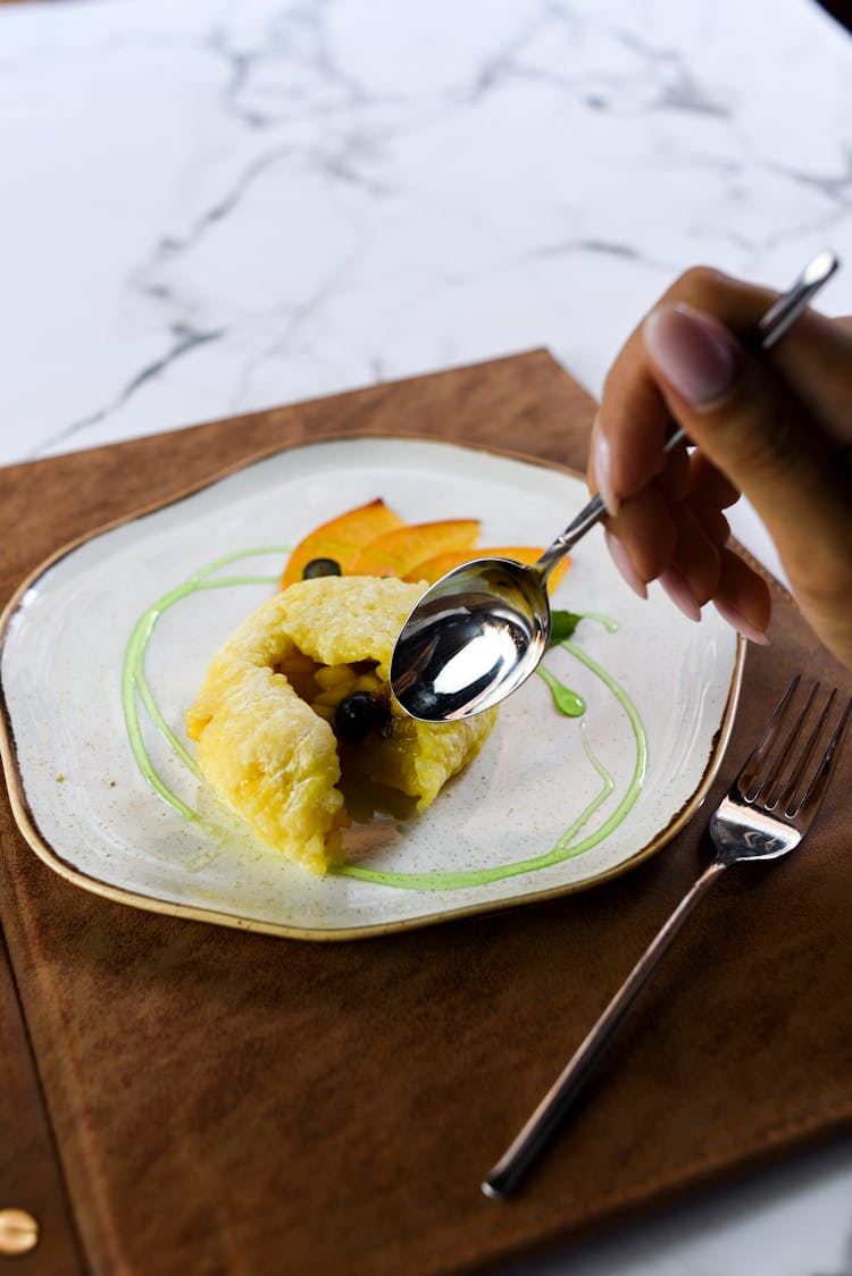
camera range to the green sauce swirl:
55.0 cm.
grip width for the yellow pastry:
8.7 cm.
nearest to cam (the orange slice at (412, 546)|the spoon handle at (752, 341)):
The spoon handle.
